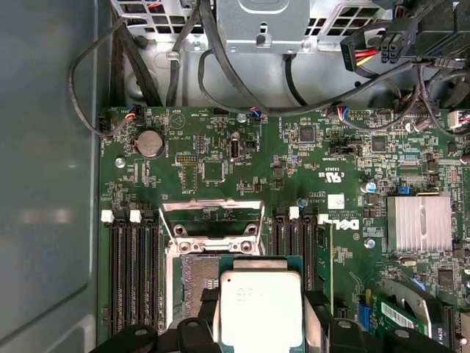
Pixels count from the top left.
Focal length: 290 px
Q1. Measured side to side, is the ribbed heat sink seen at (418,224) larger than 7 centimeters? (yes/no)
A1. no

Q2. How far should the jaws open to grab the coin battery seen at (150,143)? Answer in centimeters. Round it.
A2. 2

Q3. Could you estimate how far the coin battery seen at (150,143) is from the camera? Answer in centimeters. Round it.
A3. 22

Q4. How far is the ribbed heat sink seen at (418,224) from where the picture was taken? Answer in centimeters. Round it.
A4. 22

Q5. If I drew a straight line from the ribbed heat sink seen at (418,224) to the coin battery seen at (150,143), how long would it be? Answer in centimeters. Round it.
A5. 21

